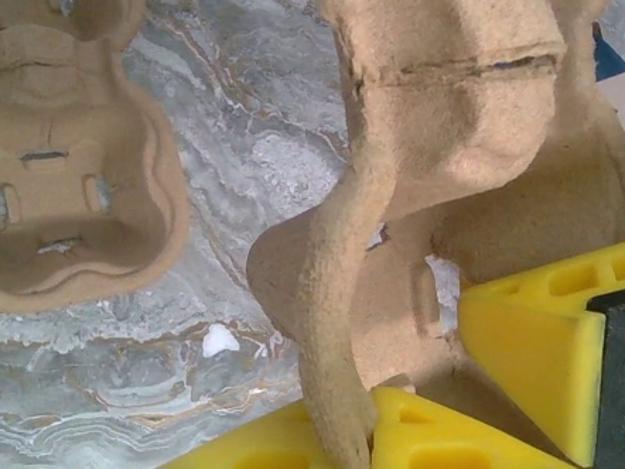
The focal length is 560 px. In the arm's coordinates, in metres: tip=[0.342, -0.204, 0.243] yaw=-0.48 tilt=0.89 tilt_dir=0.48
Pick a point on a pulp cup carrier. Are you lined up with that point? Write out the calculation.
Pulp cup carrier: at (457, 57)
Where the gripper would land if it went straight down: (95, 375)
Error right in the picture ≈ -0.004 m
Error up in the picture ≈ 0.052 m
Picture right, in the arm's axes = (cos(yaw), sin(yaw)) = (cos(-0.48), sin(-0.48)) = (0.887, -0.462)
Picture up, in the arm's axes = (-sin(yaw), cos(yaw)) = (0.462, 0.887)
Move = error right × picture right + error up × picture up = -0.004 × (0.887, -0.462) + 0.052 × (0.462, 0.887) = (0.020, 0.048) m
New position = tip + move = (0.342, -0.204) + (0.020, 0.048) = (0.362, -0.156) m
Length of the move = √(0.020² + 0.048²) = 0.052 m
Lined up (within 0.02 m)? 0.052 ≥ 0.02, so no
